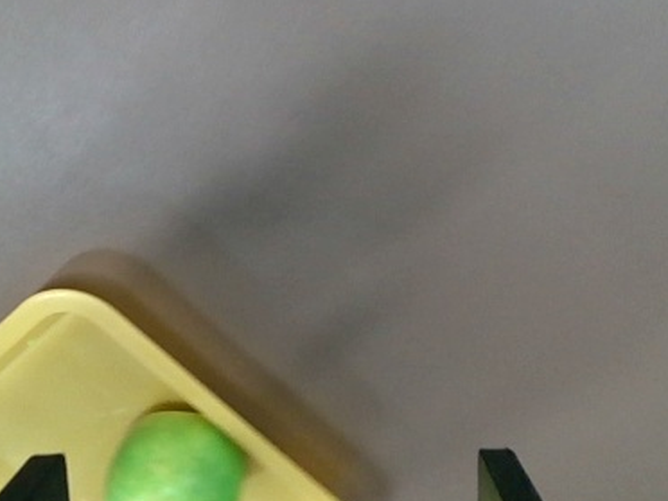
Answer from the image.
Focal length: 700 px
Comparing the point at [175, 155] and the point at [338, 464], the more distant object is the point at [338, 464].
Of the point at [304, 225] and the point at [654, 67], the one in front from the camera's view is the point at [654, 67].
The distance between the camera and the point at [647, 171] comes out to three hundred thirty-nine millimetres.
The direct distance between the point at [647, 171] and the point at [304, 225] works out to one hundred seventy-three millimetres.
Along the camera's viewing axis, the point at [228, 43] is three hundred twenty-five millimetres out.
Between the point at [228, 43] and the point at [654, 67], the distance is one hundred ninety-seven millimetres.
